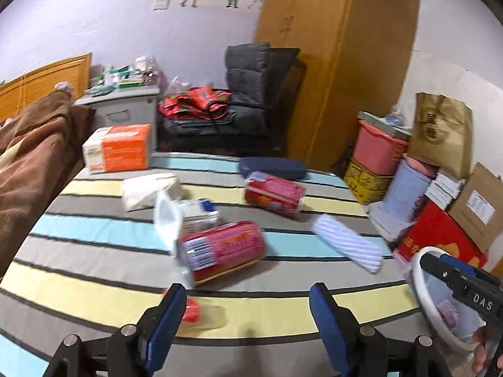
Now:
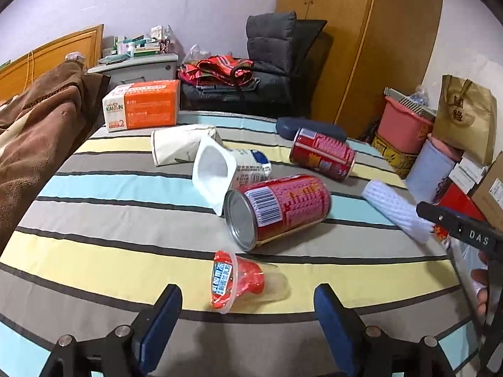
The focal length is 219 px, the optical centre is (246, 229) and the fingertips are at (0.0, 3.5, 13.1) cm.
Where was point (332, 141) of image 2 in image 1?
[282, 182]
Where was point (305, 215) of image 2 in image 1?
[239, 258]
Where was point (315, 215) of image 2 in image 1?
[251, 256]
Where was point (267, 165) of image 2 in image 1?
[215, 212]
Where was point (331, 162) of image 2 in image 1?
[280, 202]
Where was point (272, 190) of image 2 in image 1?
[209, 240]
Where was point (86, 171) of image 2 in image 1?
[70, 213]
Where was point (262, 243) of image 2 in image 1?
[202, 282]
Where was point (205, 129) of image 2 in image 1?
[167, 178]
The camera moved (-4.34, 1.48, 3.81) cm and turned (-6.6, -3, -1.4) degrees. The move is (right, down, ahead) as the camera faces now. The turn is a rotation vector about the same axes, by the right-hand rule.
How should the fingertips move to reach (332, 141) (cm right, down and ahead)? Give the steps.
In image 1: (282, 182)
Lens distortion: too large to triangulate
Estimated depth ≈ 25.1 cm
Right of the camera ≈ 11.1 cm
Down from the camera ≈ -11.4 cm
From the fingertips = (right, down, depth) - fingertips = (11.1, -11.4, 25.1) - (0.0, 3.5, 13.1) = (11.1, -14.9, 12.0) cm
Between the fingers? no
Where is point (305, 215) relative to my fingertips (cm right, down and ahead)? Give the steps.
In image 1: (239, 258)
Lens distortion: small
With the camera's turn undone = (239, 258) rotated by (6.6, 3, 1.4) degrees = (250, 233)
Parallax in x = 250 - 305 = -55 px
Pixels from centre = 250 - 246 = 4 px
Depth = (focal length * move right - pixels from centre * move ahead) / parallax = (219 * (-4.34) - 4 * 3.81) / (-55) = (-950.46 - 15.24) / (-55) = -965.7 / (-55) = 17.6 cm
Right of the camera = (x - centre x) * depth / focal length = (305 - 246) * 17.6 / 219 = 4.7 cm
Down from the camera = (y - centre y) * depth / focal length = (215 - 229) * 17.6 / 219 = -1.1 cm
From the fingertips = (right, down, depth) - fingertips = (4.7, -1.1, 17.6) - (0.0, 3.5, 13.1) = (4.7, -4.6, 4.5) cm
Between the fingers? no
